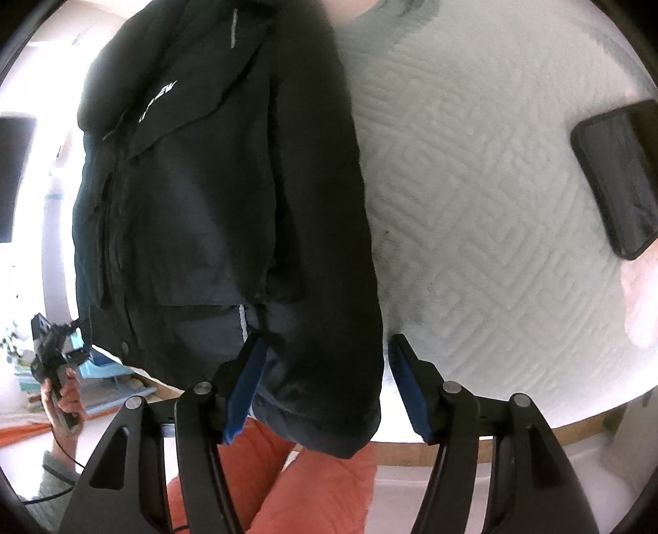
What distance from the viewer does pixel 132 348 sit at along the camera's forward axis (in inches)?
7.44

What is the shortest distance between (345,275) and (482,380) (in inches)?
3.16

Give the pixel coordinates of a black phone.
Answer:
(617, 177)

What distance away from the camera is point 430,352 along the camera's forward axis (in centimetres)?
9.9

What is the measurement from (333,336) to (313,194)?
0.194 feet

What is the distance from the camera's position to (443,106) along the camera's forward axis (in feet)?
0.272

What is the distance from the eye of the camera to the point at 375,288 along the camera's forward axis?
0.103 metres

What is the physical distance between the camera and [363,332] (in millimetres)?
100

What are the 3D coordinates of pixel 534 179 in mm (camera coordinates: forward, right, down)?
(73, 86, -39)

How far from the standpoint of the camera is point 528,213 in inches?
2.98

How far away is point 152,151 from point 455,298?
22.4cm

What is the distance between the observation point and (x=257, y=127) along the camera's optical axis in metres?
0.110

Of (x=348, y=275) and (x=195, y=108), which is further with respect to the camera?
(x=195, y=108)

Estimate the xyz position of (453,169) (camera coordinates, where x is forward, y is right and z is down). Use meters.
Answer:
(0.086, 0.051, -0.041)

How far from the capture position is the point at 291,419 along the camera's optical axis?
0.339ft

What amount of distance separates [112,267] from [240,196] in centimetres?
18.3

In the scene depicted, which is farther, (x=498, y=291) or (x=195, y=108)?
(x=195, y=108)

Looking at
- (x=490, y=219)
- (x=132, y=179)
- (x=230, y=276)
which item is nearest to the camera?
(x=490, y=219)
